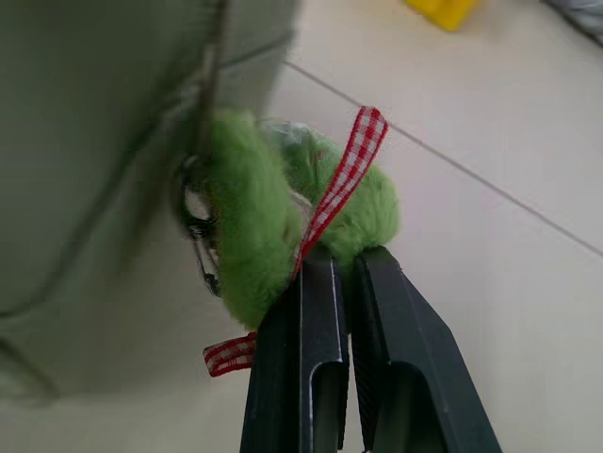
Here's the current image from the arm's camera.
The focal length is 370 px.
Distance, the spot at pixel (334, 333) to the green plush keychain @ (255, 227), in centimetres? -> 2.5 centimetres
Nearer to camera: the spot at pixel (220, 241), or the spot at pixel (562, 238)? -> the spot at pixel (220, 241)
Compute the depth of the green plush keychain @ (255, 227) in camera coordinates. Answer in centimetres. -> 7.3 centimetres
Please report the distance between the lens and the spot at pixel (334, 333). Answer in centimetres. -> 6.3 centimetres
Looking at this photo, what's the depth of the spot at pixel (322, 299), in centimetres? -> 6.8 centimetres
